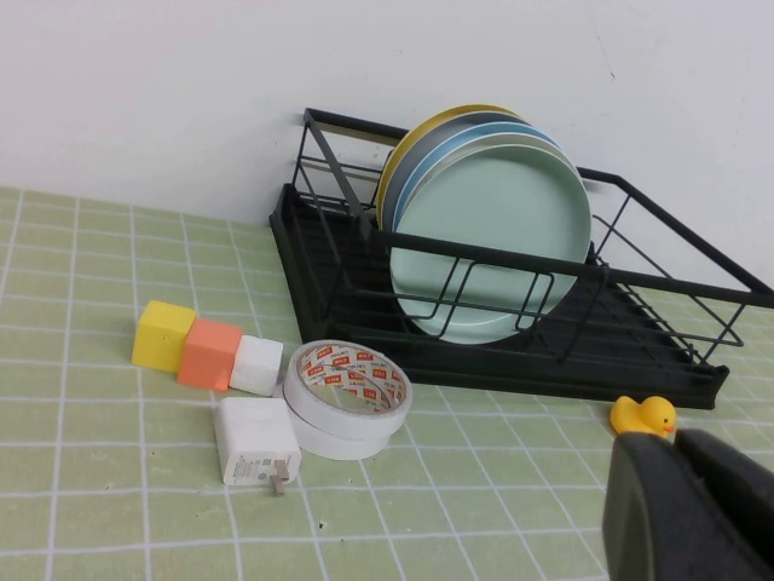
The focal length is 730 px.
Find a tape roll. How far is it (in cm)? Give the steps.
Pixel: (329, 372)
Edges: (288, 373), (408, 408)
Span in the image = sqrt((408 - 288)**2 + (408 - 373)**2) = 125 px
Actual span ~ 8.9 cm
Depth = focal length * actual span / span in the image = 730 * 8.9 / 125 = 52.0 cm
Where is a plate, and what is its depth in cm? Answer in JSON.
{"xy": [509, 196], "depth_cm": 67.5}
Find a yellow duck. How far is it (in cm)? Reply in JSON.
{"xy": [654, 416], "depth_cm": 61.6}
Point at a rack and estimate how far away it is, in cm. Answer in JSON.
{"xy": [602, 345], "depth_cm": 74.8}
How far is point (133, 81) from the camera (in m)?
0.71
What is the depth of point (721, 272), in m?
1.04
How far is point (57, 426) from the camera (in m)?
0.46
